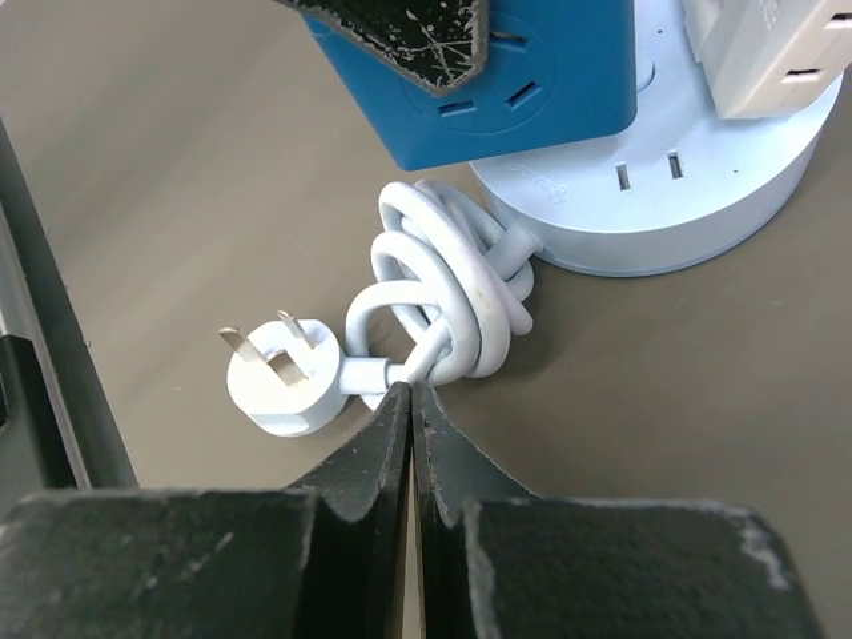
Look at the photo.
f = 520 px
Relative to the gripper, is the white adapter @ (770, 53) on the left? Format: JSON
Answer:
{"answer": false}
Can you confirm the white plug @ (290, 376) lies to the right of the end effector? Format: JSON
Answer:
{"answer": false}
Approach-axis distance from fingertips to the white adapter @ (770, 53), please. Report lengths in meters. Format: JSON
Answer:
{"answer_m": 0.03}
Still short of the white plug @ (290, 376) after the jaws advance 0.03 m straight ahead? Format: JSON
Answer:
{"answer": false}
